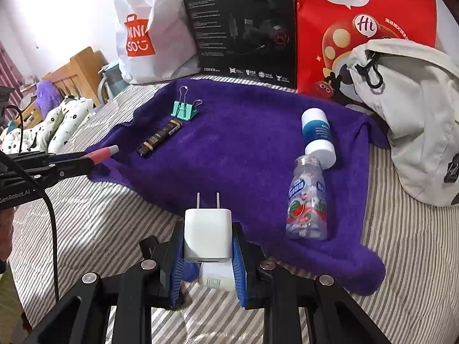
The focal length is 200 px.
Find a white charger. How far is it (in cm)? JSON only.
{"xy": [208, 227], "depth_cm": 10.3}
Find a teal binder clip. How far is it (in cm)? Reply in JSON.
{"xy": [183, 111], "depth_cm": 29.6}
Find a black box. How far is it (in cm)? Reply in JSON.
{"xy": [240, 11], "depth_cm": 23.9}
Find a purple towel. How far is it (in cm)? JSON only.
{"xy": [240, 148], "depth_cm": 24.4}
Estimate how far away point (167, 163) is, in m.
0.256
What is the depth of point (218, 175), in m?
0.227
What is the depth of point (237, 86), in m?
0.280
